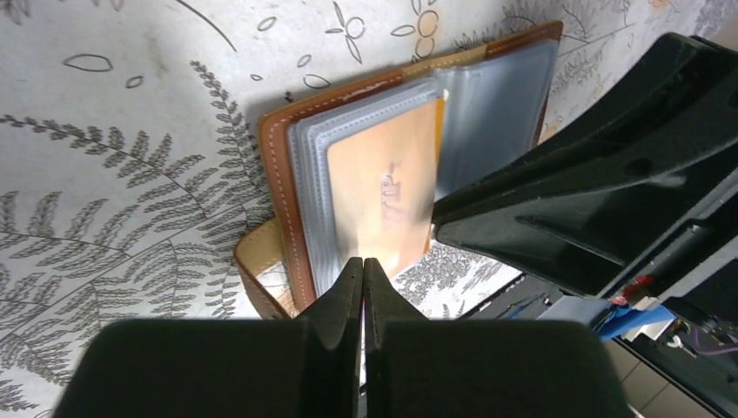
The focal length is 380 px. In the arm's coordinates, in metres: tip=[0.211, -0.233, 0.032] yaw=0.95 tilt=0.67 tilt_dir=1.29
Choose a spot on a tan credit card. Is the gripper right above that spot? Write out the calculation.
Tan credit card: at (383, 161)
Where the gripper would land: (354, 249)
Gap right in the picture ~ 0.014 m
Gap up in the picture ~ 0.036 m
Picture right, in the arm's axes = (cos(yaw), sin(yaw)) = (cos(0.95), sin(0.95)) = (0.582, 0.813)
Picture up, in the arm's axes = (-sin(yaw), cos(yaw)) = (-0.813, 0.582)
Move = gap right * picture right + gap up * picture up = 0.014 * (0.582, 0.813) + 0.036 * (-0.813, 0.582) = (-0.021, 0.032) m
New position = tip + move = (0.211, -0.233) + (-0.021, 0.032) = (0.190, -0.201) m
Length of the move = sqrt((-0.021)**2 + 0.032**2) = 0.038 m
Lined up (within 0.02 m)? 0.038 >= 0.02, so no
